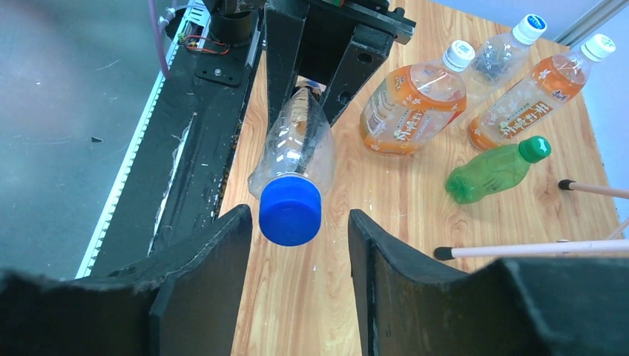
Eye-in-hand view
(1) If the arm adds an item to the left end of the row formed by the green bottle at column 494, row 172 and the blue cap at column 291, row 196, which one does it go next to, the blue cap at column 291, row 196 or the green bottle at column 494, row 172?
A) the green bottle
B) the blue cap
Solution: B
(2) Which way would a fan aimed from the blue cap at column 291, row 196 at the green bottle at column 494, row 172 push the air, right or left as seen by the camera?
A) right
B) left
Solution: A
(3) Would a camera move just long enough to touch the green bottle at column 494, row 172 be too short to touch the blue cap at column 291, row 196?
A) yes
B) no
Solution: B
